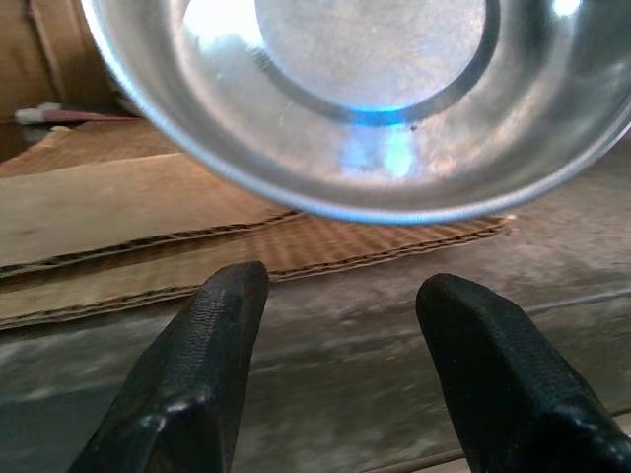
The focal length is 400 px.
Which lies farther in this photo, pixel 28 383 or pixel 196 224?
pixel 196 224

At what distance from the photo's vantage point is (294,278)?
160 millimetres

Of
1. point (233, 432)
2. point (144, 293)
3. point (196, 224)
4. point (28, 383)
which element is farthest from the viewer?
point (196, 224)

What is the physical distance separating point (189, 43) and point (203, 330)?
10.2 cm

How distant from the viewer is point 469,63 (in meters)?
0.141

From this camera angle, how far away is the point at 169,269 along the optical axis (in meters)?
0.162

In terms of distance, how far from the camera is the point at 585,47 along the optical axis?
130mm

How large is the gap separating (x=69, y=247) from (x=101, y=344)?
0.192 feet

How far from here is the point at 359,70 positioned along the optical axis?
13.5 cm

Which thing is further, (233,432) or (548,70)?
(548,70)

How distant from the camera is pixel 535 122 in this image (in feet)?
0.459

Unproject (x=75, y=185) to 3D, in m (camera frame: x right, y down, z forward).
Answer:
(-0.146, -0.031, 0.242)

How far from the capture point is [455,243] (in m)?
0.171

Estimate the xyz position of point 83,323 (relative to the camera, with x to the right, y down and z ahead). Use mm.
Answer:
(-83, 31, 142)

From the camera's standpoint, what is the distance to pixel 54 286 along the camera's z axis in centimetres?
15.2

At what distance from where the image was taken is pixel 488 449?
6.8 cm

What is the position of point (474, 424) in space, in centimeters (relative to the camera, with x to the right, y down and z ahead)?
(2.9, 3.5, 7.4)

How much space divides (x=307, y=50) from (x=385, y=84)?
0.095 feet

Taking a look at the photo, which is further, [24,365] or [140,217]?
[140,217]

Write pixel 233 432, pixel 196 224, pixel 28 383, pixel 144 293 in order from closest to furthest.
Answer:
pixel 233 432 → pixel 28 383 → pixel 144 293 → pixel 196 224

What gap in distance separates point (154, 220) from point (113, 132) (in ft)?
1.001

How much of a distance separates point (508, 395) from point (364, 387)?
0.093 meters

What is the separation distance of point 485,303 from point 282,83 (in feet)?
0.337
